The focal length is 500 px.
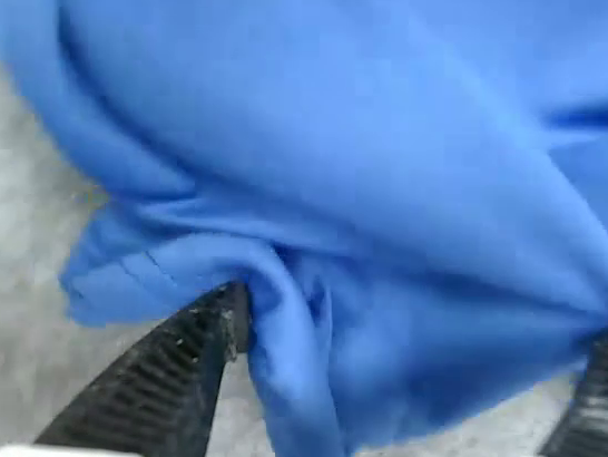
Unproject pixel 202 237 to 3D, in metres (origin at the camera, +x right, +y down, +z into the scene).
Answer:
(-0.026, 0.002, 0.128)

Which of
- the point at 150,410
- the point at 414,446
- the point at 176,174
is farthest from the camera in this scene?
the point at 414,446

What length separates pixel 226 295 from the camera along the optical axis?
0.416ft

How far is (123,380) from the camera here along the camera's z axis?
0.304ft

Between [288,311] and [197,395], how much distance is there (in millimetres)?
37

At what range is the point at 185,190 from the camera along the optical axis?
0.127m

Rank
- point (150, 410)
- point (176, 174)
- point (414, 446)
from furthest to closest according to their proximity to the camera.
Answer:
point (414, 446) > point (176, 174) > point (150, 410)

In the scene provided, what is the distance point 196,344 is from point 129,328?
5.5cm

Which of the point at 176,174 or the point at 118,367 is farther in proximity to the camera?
the point at 176,174

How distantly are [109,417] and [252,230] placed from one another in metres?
0.057

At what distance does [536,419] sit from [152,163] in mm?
162

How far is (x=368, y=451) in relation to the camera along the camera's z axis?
0.602ft

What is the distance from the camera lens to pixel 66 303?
14.7 centimetres

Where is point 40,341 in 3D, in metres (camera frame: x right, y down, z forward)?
(-0.080, 0.034, 0.150)

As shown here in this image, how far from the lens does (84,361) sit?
0.155m

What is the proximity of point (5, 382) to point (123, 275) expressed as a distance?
6.3 centimetres

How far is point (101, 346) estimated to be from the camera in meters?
0.154

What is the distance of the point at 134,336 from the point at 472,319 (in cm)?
9.9

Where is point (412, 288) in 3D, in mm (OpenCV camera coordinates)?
(28, 15, 133)

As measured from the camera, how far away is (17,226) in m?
0.137

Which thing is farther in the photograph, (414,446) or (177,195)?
(414,446)

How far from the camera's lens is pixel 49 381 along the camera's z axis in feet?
0.511

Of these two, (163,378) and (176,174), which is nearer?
(163,378)
